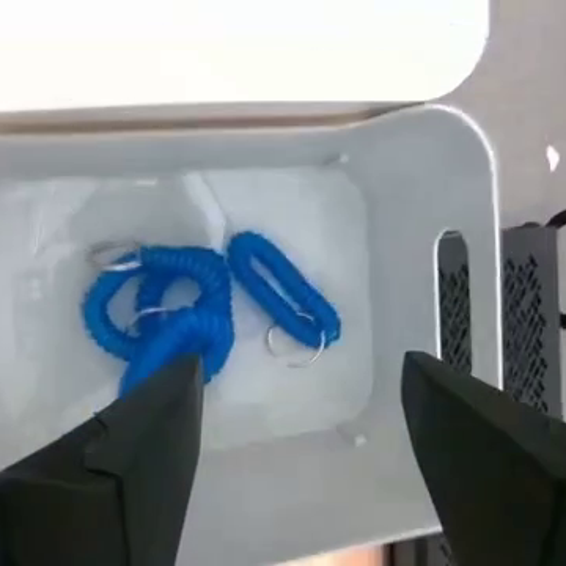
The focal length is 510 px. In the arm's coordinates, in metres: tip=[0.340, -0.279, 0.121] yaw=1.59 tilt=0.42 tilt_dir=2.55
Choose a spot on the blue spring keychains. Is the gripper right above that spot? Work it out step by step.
Blue spring keychains: at (194, 315)
Going straight down, the gripper lands at: (220, 330)
Gap right in the image ≈ -0.010 m
Gap up in the image ≈ 0.006 m
Image right, in the arm's axes = (cos(yaw), sin(yaw)) = (cos(1.59), sin(1.59)) = (-0.019, 1.000)
Image up, in the arm's axes = (-sin(yaw), cos(yaw)) = (-1.000, -0.019)
Move = gap right · image right + gap up · image up = -0.010 · (-0.019, 1.000) + 0.006 · (-1.000, -0.019) = (-0.006, -0.010) m
New position = tip + move = (0.340, -0.279) + (-0.006, -0.010) = (0.334, -0.289) m
Distance to move = √((-0.006)² + (-0.010)²) = 0.012 m
Lined up (within 0.02 m)? 0.012 < 0.02, so yes
